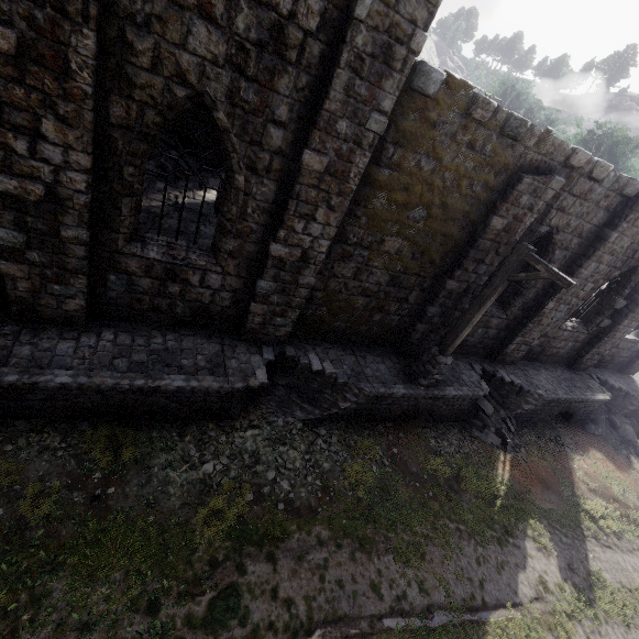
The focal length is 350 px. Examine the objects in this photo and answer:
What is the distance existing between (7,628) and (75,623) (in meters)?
0.77

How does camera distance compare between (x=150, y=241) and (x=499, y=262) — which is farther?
(x=499, y=262)

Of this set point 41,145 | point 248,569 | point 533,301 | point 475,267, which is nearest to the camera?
point 41,145

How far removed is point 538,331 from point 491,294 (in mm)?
5730

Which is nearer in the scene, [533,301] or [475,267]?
[475,267]

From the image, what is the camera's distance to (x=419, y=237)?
901 centimetres

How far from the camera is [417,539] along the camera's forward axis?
26.4ft

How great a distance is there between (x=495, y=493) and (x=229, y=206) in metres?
10.5

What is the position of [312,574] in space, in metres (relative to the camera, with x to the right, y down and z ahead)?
(-0.13, 4.75, 6.66)

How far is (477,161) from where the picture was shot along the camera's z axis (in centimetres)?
805

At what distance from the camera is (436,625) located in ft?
22.9

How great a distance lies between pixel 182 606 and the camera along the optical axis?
5513 mm

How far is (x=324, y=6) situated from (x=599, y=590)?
564 inches

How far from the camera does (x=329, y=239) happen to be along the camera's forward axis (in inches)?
310

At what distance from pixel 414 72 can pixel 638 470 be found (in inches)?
709

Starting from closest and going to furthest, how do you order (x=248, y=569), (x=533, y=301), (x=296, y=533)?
(x=248, y=569), (x=296, y=533), (x=533, y=301)

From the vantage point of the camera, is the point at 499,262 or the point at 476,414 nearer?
the point at 499,262

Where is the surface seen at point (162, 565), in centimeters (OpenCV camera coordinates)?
(-257, 401, 577)

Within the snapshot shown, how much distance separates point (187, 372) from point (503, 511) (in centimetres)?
933

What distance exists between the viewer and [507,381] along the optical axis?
13.2 m

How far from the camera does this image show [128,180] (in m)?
6.14

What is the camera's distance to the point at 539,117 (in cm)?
3527

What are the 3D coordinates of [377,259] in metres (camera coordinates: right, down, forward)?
(1.50, -1.57, 9.10)
